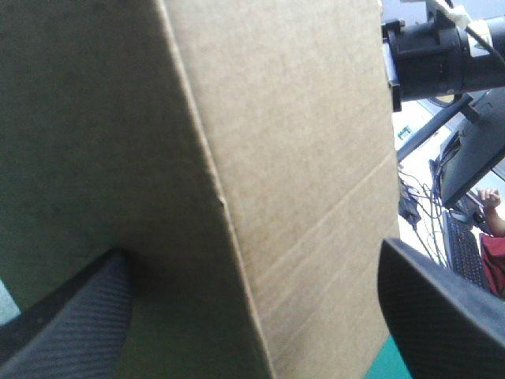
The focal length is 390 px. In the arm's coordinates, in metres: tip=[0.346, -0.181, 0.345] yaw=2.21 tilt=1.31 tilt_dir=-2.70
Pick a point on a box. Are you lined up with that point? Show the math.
Box: at (277, 158)
Going straight down, the gripper lands at: (254, 272)
Gap right in the picture: about -0.009 m, ignoring height (the point only appears right of the landing spot because of the viewpoint)
Gap up in the picture: about 0.023 m
Picture right, in the arm's axes = (cos(yaw), sin(yaw)) = (cos(2.21), sin(2.21)) = (-0.597, 0.803)
Picture up, in the arm's axes = (-sin(yaw), cos(yaw)) = (-0.803, -0.597)
Move = gap right * picture right + gap up * picture up = -0.009 * (-0.597, 0.803) + 0.023 * (-0.803, -0.597) = (-0.013, -0.021) m
Target = tip + move = (0.346, -0.181) + (-0.013, -0.021) = (0.333, -0.202) m
Length of the move = sqrt((-0.013)^2 + (-0.021)^2) = 0.025 m
Lined up (within 0.02 m)? 0.025 >= 0.02, so no
